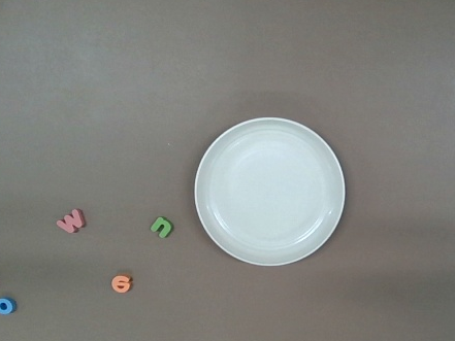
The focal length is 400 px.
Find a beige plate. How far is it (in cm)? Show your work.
Position in the image: (269, 192)
Edges: (216, 138), (323, 245)
Apparent size = √((323 - 216)² + (245 - 138)²) = 151 px
True size ≈ 20.0 cm
Depth = focal length · true size / apparent size = 400 · 20.0 / 151 = 53.0 cm
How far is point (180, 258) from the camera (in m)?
0.570
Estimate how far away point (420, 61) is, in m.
0.520
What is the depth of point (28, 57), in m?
0.510
